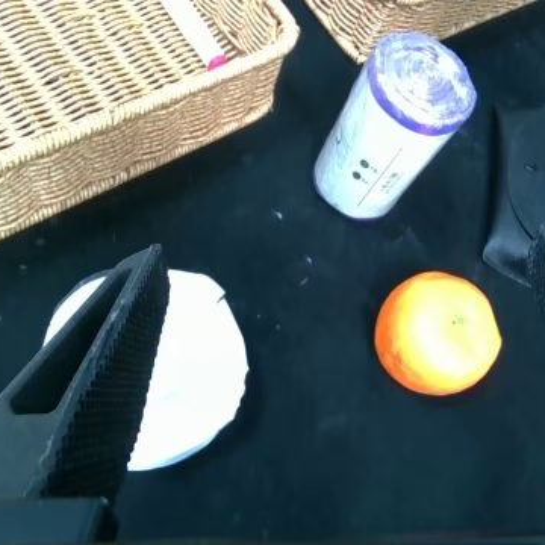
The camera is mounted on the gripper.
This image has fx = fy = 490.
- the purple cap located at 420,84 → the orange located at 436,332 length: 13.7 centimeters.
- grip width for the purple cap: 6.2 centimeters.
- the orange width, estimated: 7.3 centimeters.
